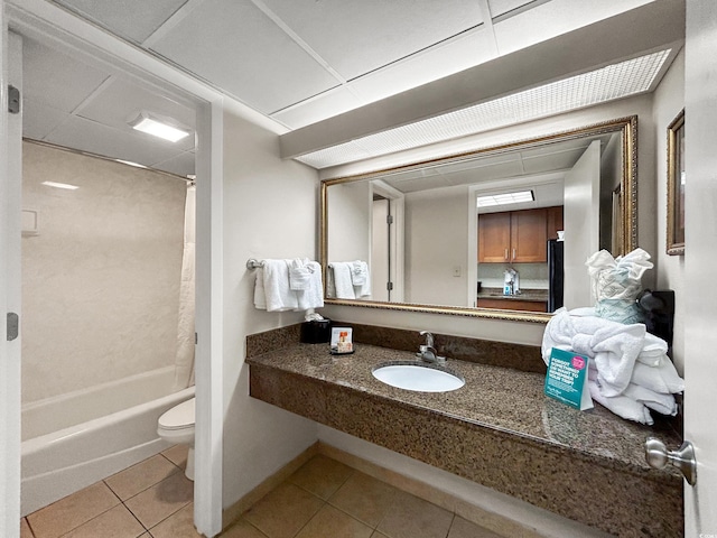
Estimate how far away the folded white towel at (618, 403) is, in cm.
86.0
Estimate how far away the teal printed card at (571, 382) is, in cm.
98.1
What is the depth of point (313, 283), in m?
1.72
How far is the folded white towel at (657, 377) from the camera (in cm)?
81.8
